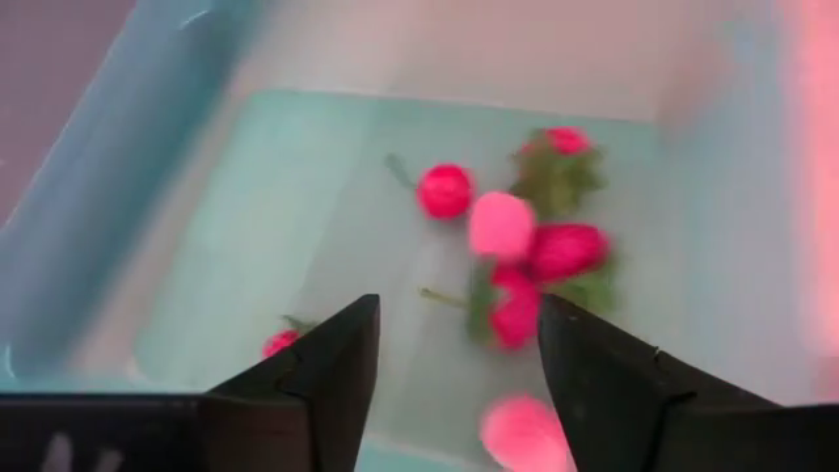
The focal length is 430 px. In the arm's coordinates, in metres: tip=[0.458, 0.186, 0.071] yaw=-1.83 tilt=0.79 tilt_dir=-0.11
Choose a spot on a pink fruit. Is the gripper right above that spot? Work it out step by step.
Pink fruit: at (569, 249)
Where the gripper would land: (474, 359)
Offset right in the picture ≈ 0.037 m
Offset up in the picture ≈ 0.035 m
Picture right, in the arm's axes = (cos(yaw), sin(yaw)) = (cos(-1.83), sin(-1.83)) = (-0.256, -0.967)
Picture up, in the arm's axes = (-sin(yaw), cos(yaw)) = (0.967, -0.256)
Move = offset right * picture right + offset up * picture up = 0.037 * (-0.256, -0.967) + 0.035 * (0.967, -0.256) = (0.024, -0.045) m
New position = tip + move = (0.458, 0.186) + (0.024, -0.045) = (0.482, 0.141) m
Length of the move = sqrt(0.024^2 + (-0.045)^2) = 0.051 m
Lined up (within 0.02 m)? 0.051 >= 0.02, so no
